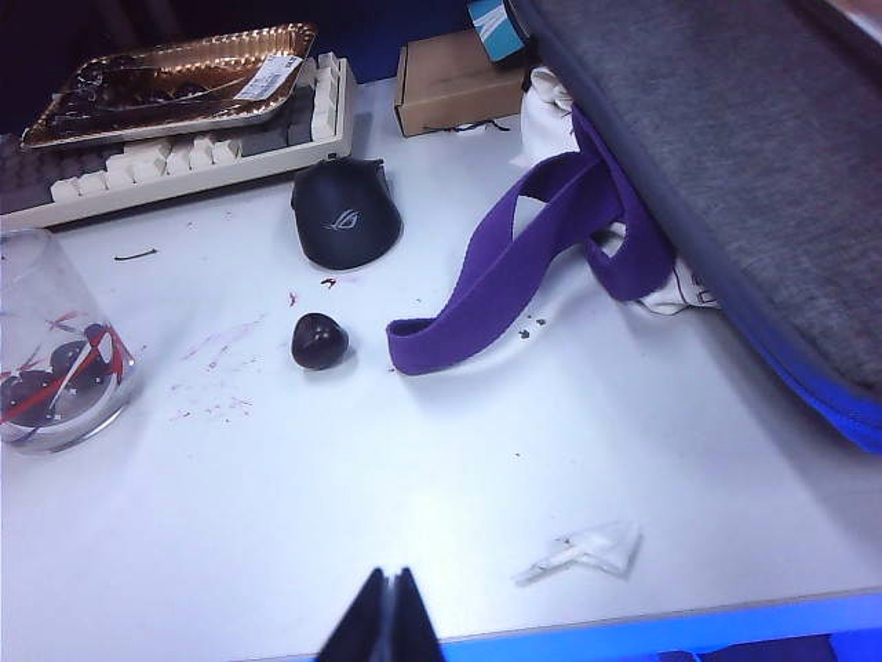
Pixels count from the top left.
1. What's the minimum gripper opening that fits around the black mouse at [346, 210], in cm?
6.5 centimeters
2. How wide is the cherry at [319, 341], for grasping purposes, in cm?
2.9 centimeters
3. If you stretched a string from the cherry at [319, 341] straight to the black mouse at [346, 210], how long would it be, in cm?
11.8 centimeters
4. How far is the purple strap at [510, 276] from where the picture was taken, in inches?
11.6 inches
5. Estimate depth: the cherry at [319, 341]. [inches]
12.3 inches
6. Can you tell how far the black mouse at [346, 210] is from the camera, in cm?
39.7 centimeters
